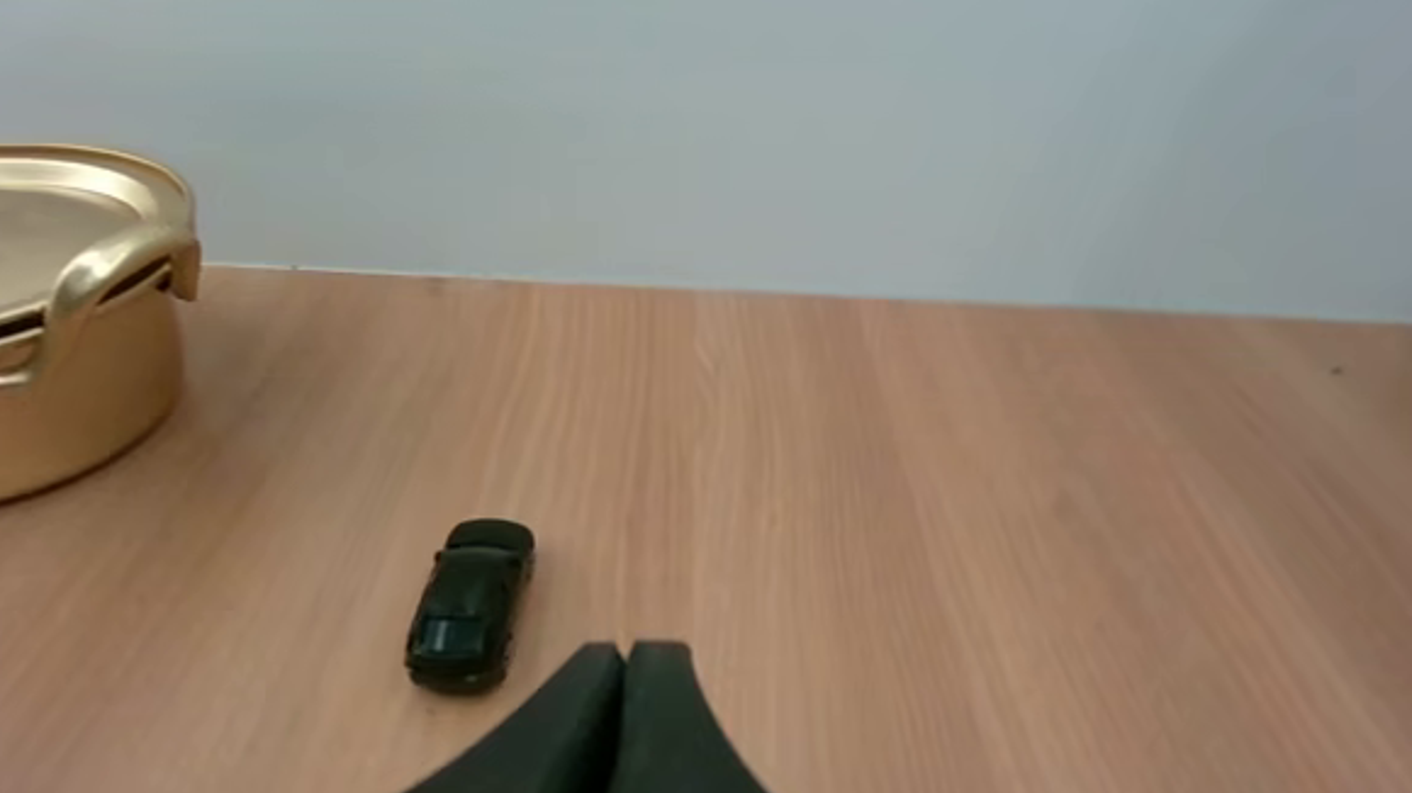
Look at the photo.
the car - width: 27 mm.
